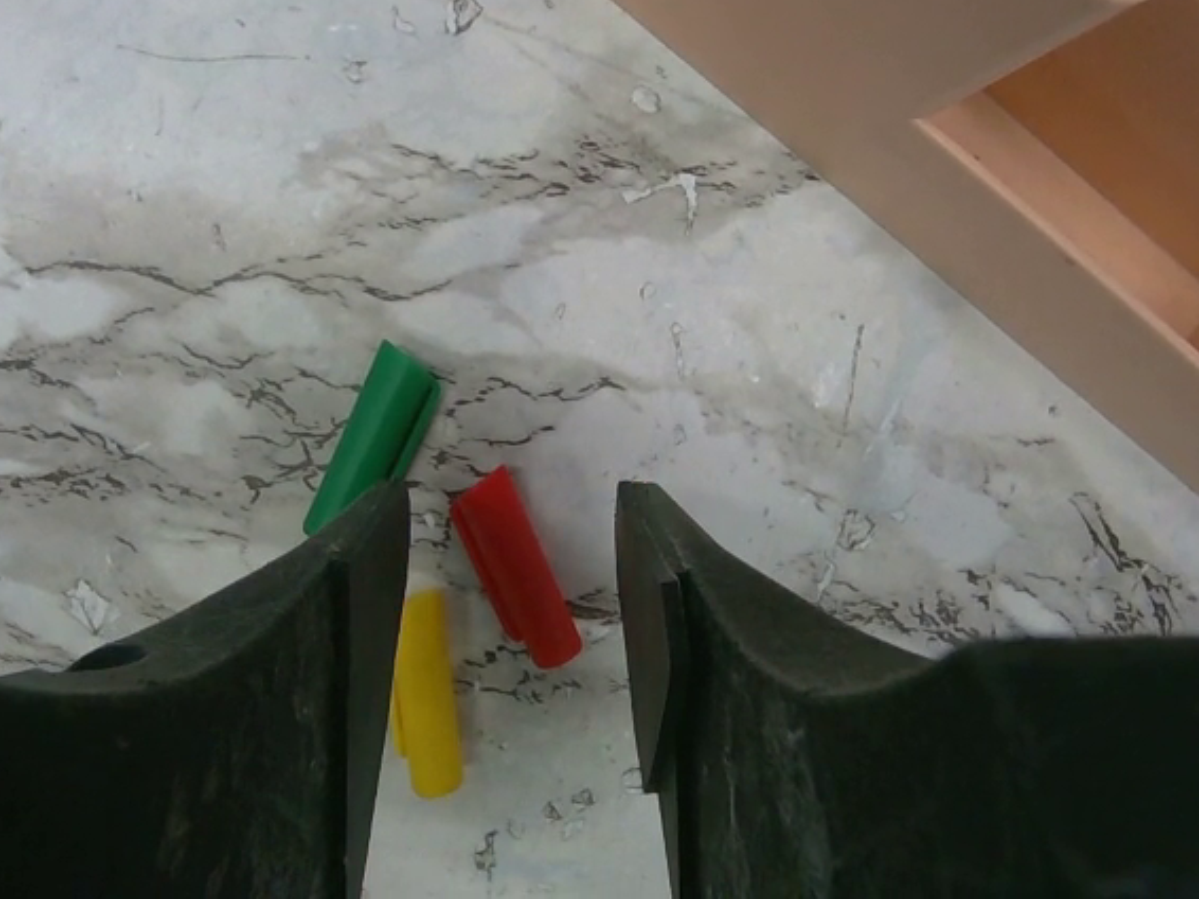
right or left: to end up in the horizontal centre of the frame, which way does the peach desk organiser at (992, 56) move?
1: right
2: left
Answer:
2
Which direction, right or left, would a robot push the peach desk organiser at (992, 56) to get it to the red cap at (492, 522)?
1: left
2: right
Answer:
1
What horizontal direction, left or right, takes the peach desk organiser at (992, 56) to the yellow cap at (426, 734) in this picture?
1: right
2: left
Answer:
2
To get to the yellow cap at (426, 734), what vertical direction in the photo does the red cap at (492, 522) need to move in?
1: up
2: down
Answer:
2
